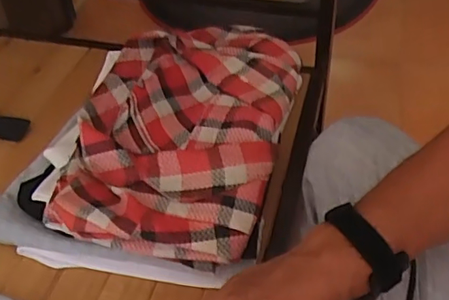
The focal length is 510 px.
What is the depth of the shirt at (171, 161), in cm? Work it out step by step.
Edges: (210, 27), (139, 253)
True size ~ 26.6 cm
Apparent size = sqrt((210 - 139)**2 + (253 - 27)**2) = 237 px
Distance from the camera = focal length * true size / apparent size = 510 * 26.6 / 237 = 57.2 cm
